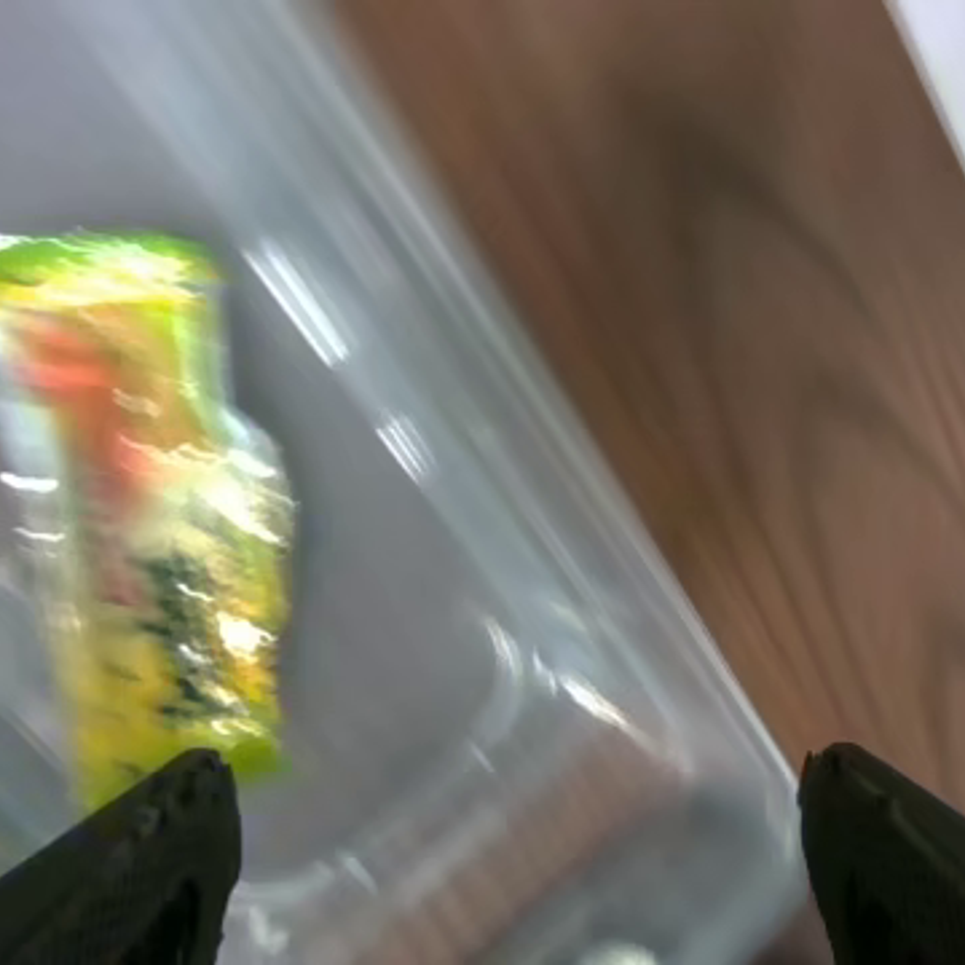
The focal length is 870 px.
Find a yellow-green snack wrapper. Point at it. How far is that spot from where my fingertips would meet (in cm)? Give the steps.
Where the fingertips would meet: pixel (504, 792), depth ≈ 9.5 cm
Yellow-green snack wrapper: pixel (159, 510), depth ≈ 20.4 cm
Ahead = object depth - fingertip depth = 20.4 - 9.5 = 10.9 cm
Right of the fingertips ≈ -8.2 cm
Down from the fingertips ≈ -2.8 cm
Straight-line distance = sqrt(ahead^2 + right^2 + down^2) = sqrt(10.9^2 + (-8.2)^2 + (-2.8)^2) = 13.9 cm
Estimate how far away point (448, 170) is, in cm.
24.1
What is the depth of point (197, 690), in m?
0.205
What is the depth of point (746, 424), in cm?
28.4
